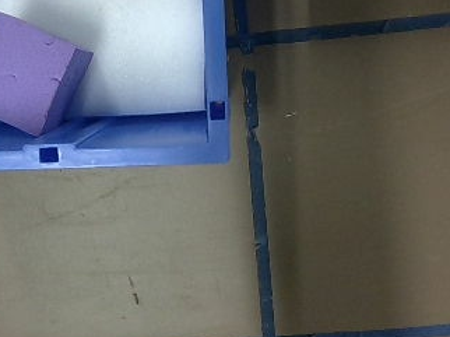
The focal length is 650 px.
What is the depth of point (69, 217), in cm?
51.0
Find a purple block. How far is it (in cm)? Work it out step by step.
Pixel: (23, 76)
Edges: (1, 121), (41, 31)
Size in the image = sqrt((41 - 1)^2 + (121 - 31)^2) = 98 px
True size ≈ 6.2 cm
Depth = focal length * true size / size in the image = 650 * 6.2 / 98 = 41.1 cm
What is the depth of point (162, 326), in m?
0.517
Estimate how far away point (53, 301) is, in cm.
52.0
